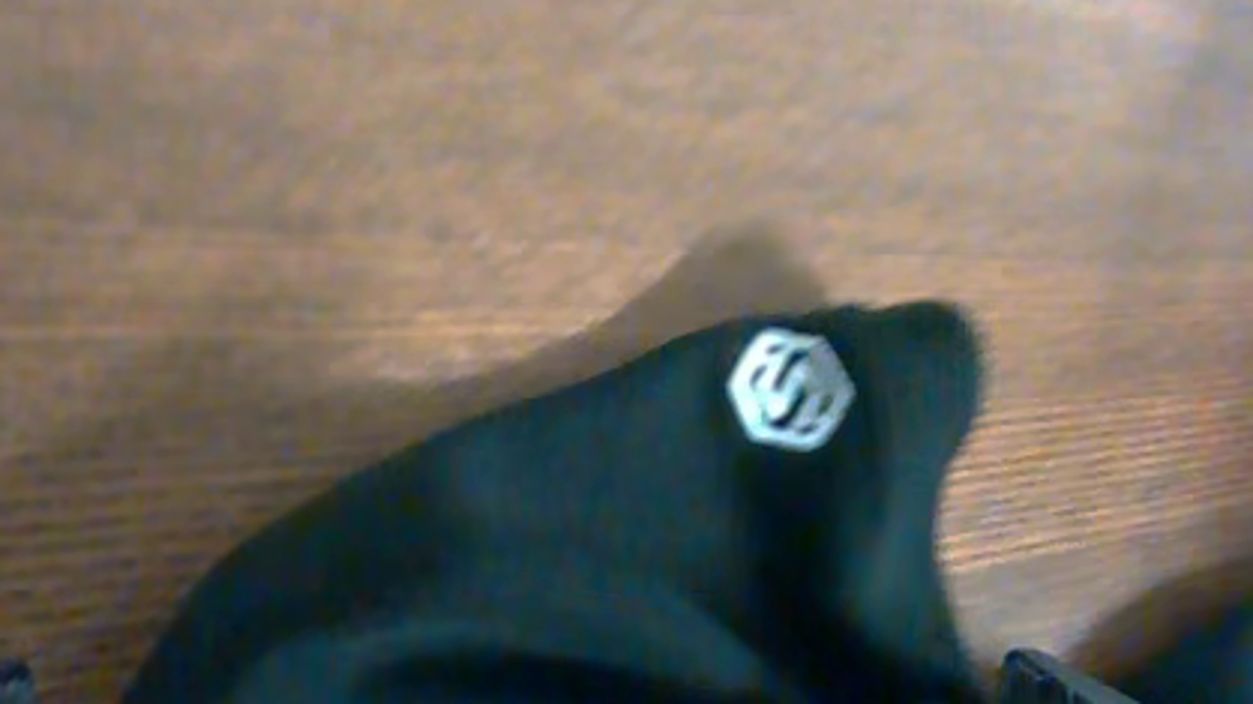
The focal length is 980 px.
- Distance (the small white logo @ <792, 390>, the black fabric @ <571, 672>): 55mm
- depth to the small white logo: 152mm
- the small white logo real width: 20mm
